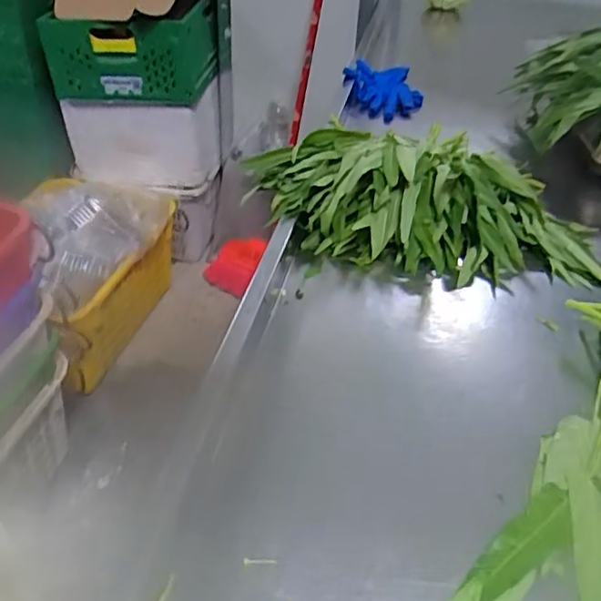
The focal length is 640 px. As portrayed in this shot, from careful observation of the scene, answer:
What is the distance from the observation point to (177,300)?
194.4cm

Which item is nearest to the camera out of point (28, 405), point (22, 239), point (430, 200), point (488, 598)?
point (488, 598)

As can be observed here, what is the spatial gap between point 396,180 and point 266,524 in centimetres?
47.9

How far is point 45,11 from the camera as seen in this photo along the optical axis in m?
1.654

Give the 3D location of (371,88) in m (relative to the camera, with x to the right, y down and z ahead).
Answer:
(0.129, -0.387, 1.167)

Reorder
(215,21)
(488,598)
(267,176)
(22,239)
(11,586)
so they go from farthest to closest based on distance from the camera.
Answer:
(215,21) > (22,239) > (267,176) > (488,598) > (11,586)

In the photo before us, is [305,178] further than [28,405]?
No

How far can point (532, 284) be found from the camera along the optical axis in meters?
0.803

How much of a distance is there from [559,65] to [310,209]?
0.551 metres

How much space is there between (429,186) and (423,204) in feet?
0.096

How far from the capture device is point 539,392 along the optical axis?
0.651m

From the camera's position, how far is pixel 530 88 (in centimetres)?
114.4

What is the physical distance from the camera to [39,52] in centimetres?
169.2

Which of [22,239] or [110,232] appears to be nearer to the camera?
[22,239]

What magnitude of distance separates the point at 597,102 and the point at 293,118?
82.5cm

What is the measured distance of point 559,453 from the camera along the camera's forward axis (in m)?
0.581

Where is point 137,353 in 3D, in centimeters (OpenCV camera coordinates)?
(-49.1, 16.1, 192.6)

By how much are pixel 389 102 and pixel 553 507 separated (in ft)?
2.808

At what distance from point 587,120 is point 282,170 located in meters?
0.535

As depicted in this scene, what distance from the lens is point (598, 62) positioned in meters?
1.007

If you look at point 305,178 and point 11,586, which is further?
point 305,178

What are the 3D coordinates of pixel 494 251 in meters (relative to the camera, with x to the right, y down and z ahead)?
(0.249, -0.063, 0.819)

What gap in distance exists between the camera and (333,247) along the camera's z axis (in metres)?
0.828
